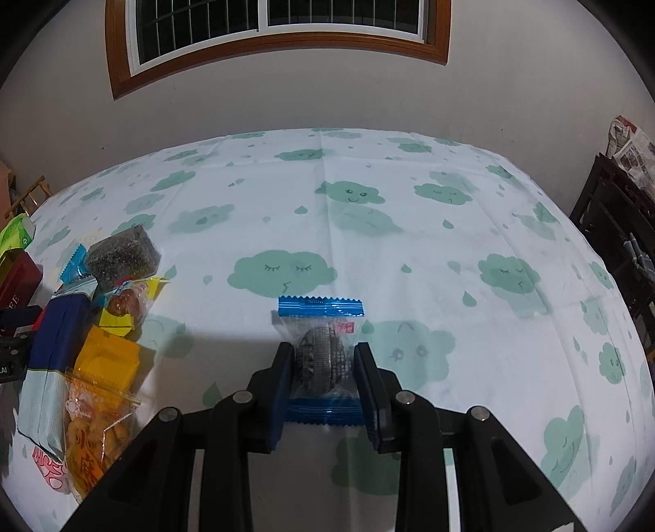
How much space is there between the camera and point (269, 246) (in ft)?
0.609

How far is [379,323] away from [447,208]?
159mm

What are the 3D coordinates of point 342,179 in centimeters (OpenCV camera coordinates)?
(2.2, -11.2, 25.5)

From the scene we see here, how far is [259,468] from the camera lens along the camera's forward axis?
0.297 feet

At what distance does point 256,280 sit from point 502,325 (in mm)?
171

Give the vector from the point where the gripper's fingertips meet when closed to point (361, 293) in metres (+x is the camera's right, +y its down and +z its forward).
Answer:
(0.023, -0.030, 0.028)

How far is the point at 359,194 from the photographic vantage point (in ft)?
0.768

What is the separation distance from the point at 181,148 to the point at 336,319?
47.1 centimetres

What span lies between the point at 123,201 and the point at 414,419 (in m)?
0.392

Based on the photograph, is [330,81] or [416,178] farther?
[330,81]

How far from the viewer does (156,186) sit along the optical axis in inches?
10.74

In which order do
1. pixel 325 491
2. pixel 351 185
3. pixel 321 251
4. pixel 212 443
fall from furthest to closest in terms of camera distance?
pixel 351 185 > pixel 321 251 > pixel 325 491 > pixel 212 443

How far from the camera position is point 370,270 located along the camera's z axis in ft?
0.557

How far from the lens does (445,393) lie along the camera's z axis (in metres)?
0.114

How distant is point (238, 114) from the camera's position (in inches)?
33.70

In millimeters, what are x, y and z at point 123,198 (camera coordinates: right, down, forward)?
(-286, -121, 263)

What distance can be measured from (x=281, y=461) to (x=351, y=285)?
0.111 m

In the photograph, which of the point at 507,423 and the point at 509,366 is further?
the point at 509,366

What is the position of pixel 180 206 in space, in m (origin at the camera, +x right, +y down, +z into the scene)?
(-0.153, -0.083, 0.232)

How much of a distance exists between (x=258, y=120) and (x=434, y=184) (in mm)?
942

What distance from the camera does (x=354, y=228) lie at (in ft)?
0.651

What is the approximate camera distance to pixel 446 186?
10.16 inches

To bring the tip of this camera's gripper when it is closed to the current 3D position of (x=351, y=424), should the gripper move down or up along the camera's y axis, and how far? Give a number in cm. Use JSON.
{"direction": "down", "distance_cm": 2.8}

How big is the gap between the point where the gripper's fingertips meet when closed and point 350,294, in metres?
0.043

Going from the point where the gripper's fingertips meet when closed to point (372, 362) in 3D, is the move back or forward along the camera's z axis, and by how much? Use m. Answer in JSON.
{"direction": "back", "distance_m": 0.034}

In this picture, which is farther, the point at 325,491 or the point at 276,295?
the point at 276,295

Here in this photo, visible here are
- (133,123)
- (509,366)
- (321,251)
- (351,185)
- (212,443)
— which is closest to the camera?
(212,443)
